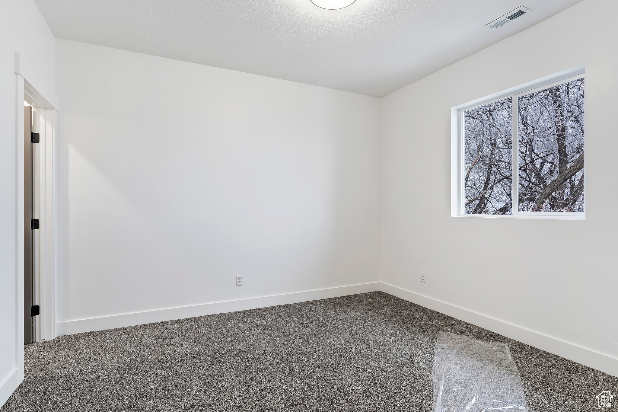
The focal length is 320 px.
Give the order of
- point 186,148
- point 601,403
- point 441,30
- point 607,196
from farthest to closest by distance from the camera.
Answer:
point 186,148 > point 441,30 > point 607,196 > point 601,403

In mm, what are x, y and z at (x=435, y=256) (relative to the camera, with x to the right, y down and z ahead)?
(1408, 559, 3596)

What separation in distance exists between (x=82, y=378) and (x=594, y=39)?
4.19 meters

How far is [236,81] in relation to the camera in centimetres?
357

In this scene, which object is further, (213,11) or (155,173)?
(155,173)

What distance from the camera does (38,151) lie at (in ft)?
8.95

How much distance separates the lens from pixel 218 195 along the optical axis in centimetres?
347

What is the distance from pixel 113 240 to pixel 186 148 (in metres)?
1.12

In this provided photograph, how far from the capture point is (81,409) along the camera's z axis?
5.89ft

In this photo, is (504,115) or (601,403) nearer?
(601,403)

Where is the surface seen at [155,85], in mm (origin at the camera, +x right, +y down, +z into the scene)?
(-1519, -1191, 3215)

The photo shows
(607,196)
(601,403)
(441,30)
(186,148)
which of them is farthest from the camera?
(186,148)

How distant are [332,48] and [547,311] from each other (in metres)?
2.91

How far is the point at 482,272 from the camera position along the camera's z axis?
310 cm

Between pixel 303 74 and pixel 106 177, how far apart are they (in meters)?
2.30

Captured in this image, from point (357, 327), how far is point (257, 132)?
2.32m

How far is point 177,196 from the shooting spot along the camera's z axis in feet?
10.8

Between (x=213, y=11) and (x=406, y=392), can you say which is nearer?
(x=406, y=392)

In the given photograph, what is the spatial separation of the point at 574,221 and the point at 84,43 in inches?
172

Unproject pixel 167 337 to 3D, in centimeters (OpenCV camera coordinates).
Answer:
(-123, 114, 280)

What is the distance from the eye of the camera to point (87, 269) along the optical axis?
2963mm

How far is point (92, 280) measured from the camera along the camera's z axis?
2977 millimetres

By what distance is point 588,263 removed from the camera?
7.66 ft
